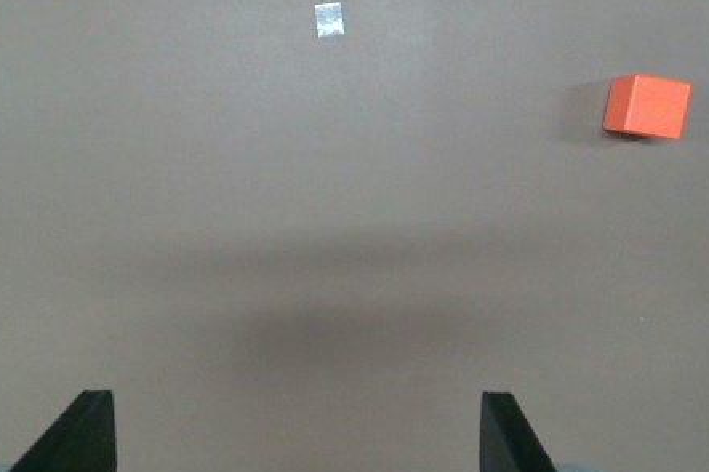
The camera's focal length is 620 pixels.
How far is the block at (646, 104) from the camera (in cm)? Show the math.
Actual size ~ 5.3 cm
Edge pixels: (641, 136), (652, 75)
Size in pixels = sqrt((652 - 641)**2 + (136 - 75)**2) = 62 px
Distance = focal length * actual size / size in pixels = 620 * 5.3 / 62 = 53.0 cm
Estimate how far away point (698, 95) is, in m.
0.57
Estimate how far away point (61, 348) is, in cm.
60.7
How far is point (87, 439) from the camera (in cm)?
13.3
